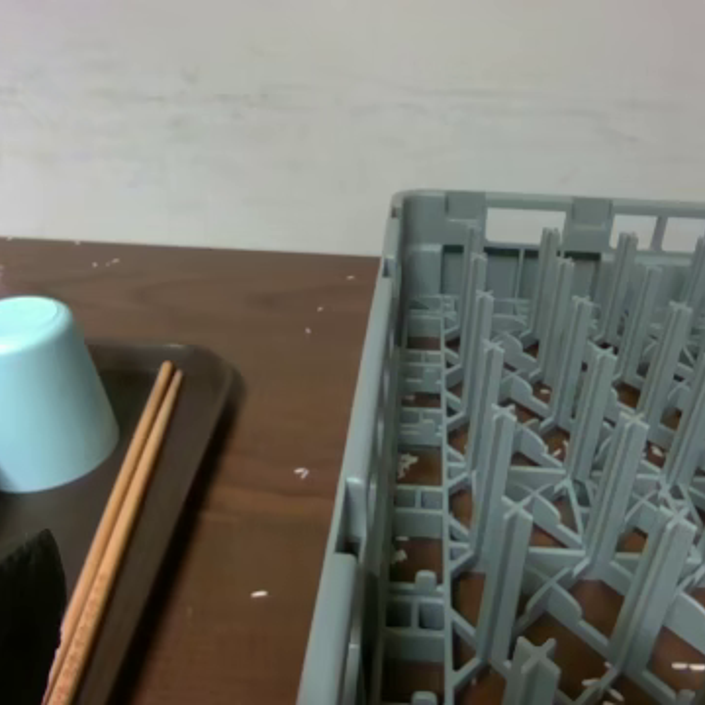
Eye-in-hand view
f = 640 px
[request] Is the grey rack at column 694, row 470 neither right of the centre nor in the exact middle of the photo?
[reply] No.
[request] Cropping away the upper part of the picture bit by bit, which of the chopsticks at column 120, row 519 or the cups at column 26, row 388 is the last to remain?
[reply] The chopsticks.
[request] Of two statements, 'the chopsticks at column 120, row 519 is left of the centre' and 'the chopsticks at column 120, row 519 is right of the centre', which is false, the first or the second?
[reply] The second.
[request] Sweeping a ruler's edge bottom-to-top across the picture, which object does it meet first, the chopsticks at column 120, row 519 or the cups at column 26, row 388?
[reply] The chopsticks.
